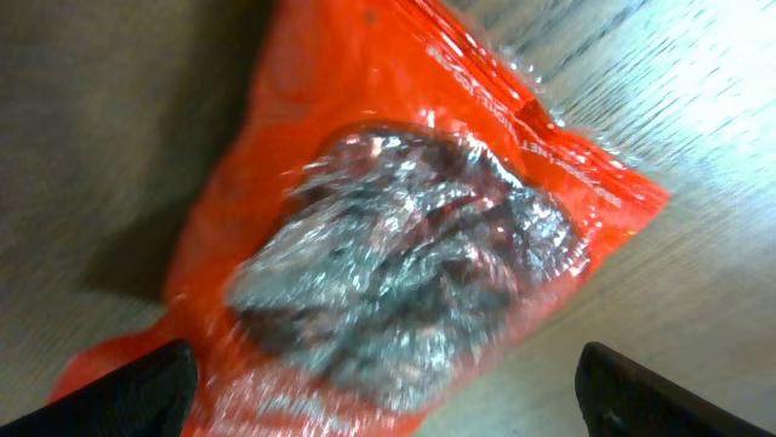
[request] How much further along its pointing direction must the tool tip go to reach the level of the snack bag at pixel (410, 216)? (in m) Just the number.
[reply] 0.028
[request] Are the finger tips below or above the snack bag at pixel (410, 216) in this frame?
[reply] below
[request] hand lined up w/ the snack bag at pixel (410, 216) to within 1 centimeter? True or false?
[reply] false
